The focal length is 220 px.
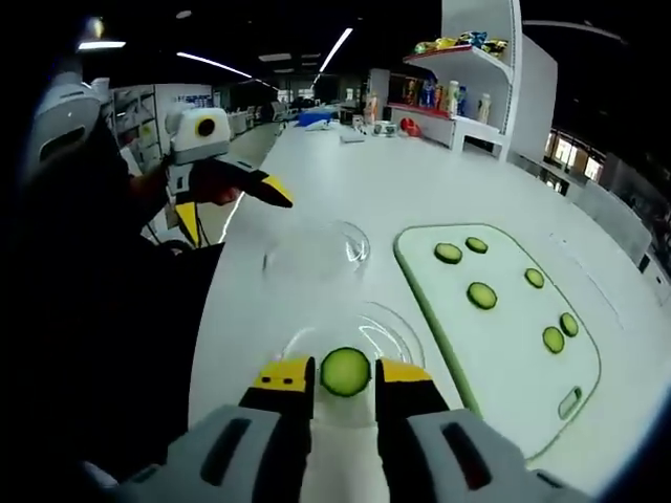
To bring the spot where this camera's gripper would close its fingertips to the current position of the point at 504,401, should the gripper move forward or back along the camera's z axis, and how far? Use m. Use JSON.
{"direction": "back", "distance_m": 0.024}

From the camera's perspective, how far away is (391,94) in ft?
16.845

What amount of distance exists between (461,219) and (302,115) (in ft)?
3.779

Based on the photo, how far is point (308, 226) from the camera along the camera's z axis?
0.919 ft

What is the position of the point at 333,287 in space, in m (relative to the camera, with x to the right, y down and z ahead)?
(-0.012, 0.032, 0.201)

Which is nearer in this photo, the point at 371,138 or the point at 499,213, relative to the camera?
the point at 499,213

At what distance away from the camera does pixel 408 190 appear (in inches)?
15.32

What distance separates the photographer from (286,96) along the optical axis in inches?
207.90

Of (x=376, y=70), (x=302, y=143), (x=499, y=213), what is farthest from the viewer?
(x=376, y=70)

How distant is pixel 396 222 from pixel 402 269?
0.298ft

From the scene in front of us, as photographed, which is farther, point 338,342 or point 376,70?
point 376,70

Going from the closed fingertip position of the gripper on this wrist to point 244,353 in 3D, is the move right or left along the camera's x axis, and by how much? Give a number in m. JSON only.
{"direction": "left", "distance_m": 0.089}

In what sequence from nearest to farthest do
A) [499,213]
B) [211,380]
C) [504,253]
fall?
[211,380], [504,253], [499,213]

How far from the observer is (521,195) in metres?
0.470

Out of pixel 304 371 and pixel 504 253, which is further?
pixel 504 253

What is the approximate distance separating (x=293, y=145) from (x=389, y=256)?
24.73 inches

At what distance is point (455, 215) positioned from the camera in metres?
0.324

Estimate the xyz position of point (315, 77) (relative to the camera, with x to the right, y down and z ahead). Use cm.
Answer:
(-93.8, -520.9, 496.7)

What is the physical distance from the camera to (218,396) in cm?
11.2

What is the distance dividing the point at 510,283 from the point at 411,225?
0.150 meters

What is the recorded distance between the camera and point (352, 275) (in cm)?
21.5

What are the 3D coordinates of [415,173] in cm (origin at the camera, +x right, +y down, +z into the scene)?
(16.1, -18.6, 47.6)

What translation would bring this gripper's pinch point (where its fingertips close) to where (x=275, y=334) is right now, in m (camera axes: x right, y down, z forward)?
(-0.068, 0.009, 0.032)

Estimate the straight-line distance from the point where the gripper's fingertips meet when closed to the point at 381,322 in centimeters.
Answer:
4.8

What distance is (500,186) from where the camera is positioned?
1.642 ft

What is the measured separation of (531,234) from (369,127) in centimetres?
89.4

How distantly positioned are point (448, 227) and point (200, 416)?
1.109 ft
